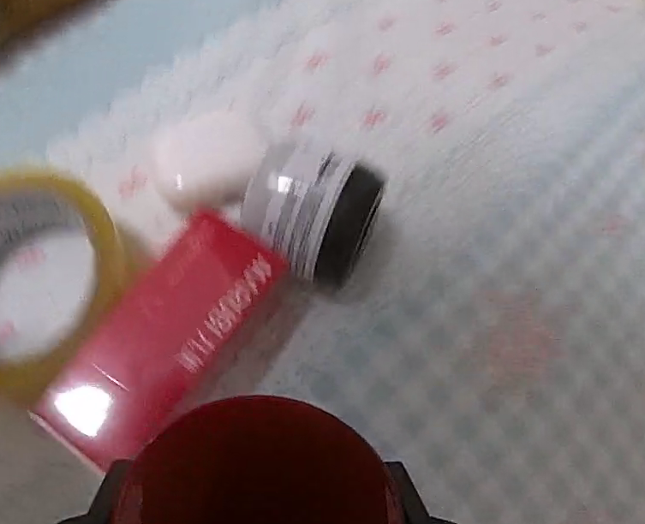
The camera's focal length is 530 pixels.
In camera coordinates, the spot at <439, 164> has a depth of 0.296 m.
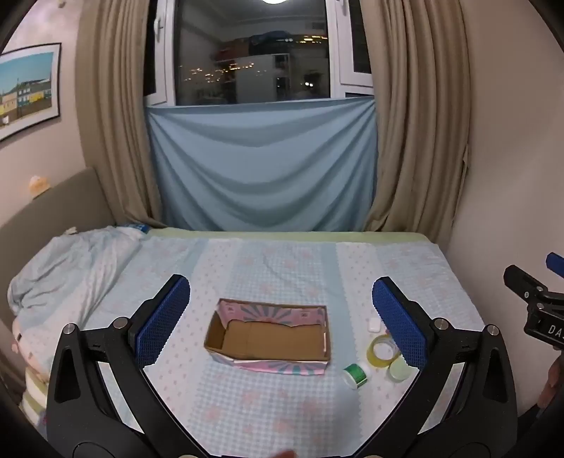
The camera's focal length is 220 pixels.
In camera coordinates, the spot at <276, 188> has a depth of 1.176 m.
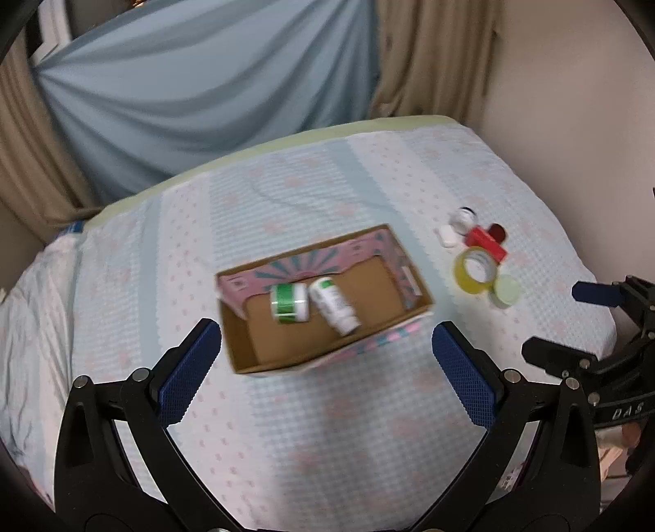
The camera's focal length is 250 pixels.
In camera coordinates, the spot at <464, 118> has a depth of 0.871 m.
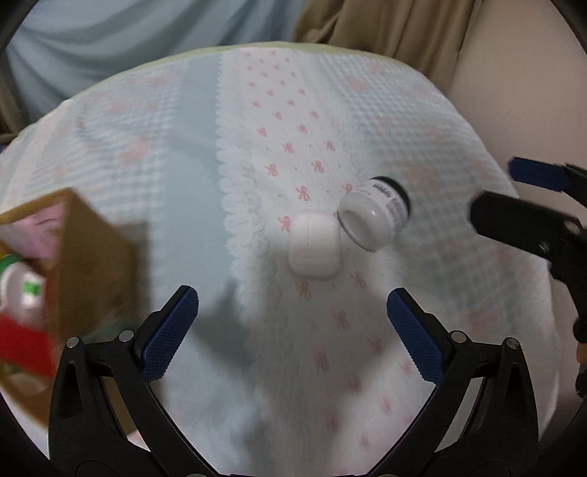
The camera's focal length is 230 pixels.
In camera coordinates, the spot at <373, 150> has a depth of 0.252 m.
